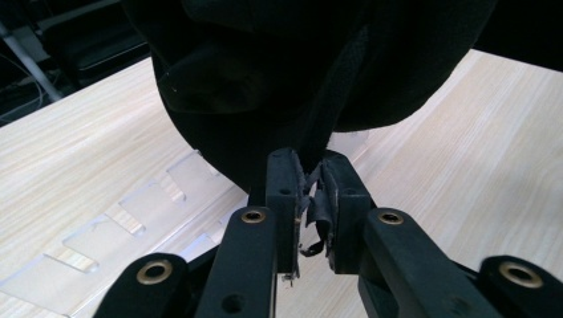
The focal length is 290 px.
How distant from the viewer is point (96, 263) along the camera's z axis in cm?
20.8

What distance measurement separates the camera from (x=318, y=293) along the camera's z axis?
0.723ft

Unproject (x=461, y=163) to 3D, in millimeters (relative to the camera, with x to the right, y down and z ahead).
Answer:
(183, 4, 291)

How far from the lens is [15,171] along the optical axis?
330 millimetres

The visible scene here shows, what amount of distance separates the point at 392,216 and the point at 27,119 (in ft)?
1.659

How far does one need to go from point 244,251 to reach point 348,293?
0.616 feet

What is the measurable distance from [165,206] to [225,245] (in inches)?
7.52

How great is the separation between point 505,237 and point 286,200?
9.78 inches

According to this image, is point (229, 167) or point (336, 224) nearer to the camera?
point (336, 224)

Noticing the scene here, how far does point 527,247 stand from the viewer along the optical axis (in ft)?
0.757

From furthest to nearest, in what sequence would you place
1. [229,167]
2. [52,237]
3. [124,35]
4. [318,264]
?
[124,35] → [52,237] → [318,264] → [229,167]

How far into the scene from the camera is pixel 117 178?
0.313m

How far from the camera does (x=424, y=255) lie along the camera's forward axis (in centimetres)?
6.0

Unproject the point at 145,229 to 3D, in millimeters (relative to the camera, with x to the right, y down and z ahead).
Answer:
(-109, 56, 229)

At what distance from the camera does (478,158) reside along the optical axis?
11.57 inches

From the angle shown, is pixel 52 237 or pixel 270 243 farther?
pixel 52 237

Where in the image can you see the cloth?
(299, 68)

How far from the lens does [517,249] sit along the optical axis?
0.230 metres
